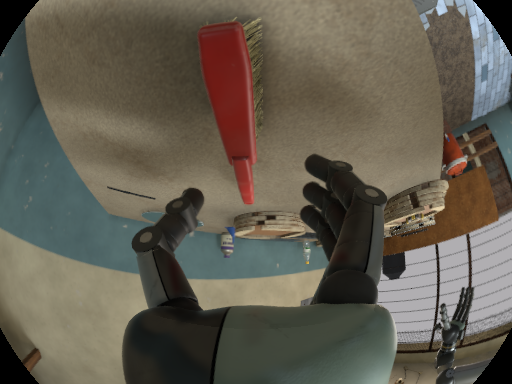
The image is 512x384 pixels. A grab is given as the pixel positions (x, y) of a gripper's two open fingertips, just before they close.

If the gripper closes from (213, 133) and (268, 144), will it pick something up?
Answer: Yes

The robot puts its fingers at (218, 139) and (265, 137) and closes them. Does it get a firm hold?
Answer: Yes

